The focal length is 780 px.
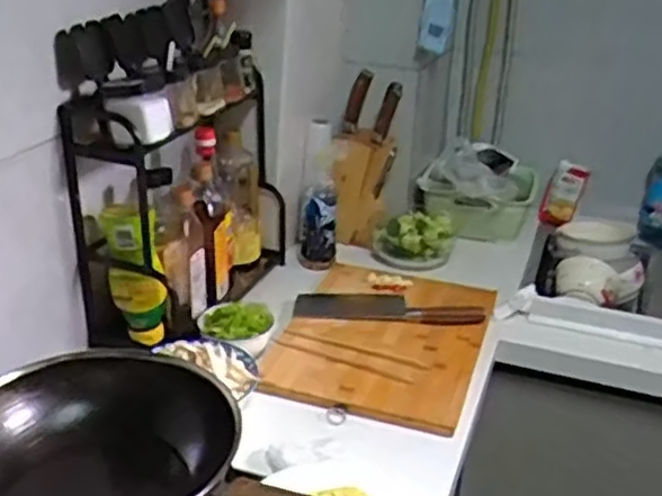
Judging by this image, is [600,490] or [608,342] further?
[600,490]

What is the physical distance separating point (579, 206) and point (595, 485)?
0.585 metres

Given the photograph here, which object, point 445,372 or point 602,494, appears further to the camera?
point 602,494

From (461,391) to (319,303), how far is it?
0.999 feet

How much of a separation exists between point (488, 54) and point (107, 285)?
0.906 m

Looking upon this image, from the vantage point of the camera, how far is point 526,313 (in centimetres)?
131.0

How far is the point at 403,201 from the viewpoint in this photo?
1.518 meters

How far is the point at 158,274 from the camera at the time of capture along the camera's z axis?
111.4 centimetres

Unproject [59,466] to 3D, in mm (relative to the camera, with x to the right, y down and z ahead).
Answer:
(-299, 240, 854)

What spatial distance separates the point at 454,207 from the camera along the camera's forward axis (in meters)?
1.526

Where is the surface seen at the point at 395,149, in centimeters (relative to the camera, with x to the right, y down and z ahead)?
(12.0, -18.4, 145.8)

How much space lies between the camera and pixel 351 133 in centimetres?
145.4

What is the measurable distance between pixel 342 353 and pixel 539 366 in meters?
0.329

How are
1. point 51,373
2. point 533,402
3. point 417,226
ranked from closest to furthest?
point 51,373, point 533,402, point 417,226

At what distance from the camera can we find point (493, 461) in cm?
145.7

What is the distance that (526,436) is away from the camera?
139.5 cm

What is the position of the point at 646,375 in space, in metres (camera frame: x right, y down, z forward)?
(0.489, 0.197, 1.214)

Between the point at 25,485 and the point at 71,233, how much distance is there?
0.397 meters

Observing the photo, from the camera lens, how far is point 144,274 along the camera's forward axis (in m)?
1.118

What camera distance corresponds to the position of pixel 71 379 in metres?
0.906

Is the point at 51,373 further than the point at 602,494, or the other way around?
the point at 602,494

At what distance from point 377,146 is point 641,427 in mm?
661

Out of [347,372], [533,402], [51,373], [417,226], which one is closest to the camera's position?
[51,373]
